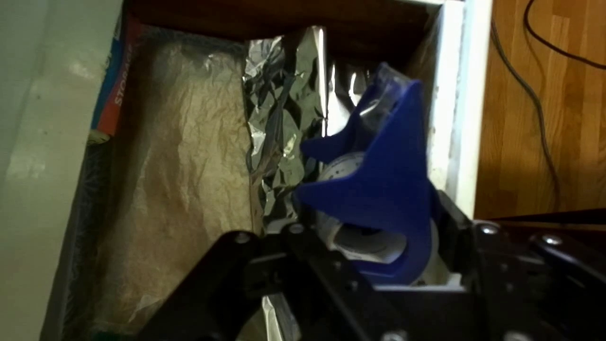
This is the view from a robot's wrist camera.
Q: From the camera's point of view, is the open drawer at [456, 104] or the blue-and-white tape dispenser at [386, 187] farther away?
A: open drawer
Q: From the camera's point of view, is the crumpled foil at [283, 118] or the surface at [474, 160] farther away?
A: crumpled foil at [283, 118]
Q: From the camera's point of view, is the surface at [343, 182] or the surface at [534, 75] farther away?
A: surface at [534, 75]
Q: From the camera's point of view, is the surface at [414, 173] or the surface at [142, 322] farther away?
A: surface at [142, 322]
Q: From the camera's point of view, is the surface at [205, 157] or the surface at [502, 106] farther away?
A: surface at [502, 106]
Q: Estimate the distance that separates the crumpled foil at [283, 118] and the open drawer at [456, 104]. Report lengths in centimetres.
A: 11.0
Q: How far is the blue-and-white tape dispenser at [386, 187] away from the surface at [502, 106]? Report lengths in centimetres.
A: 108.9
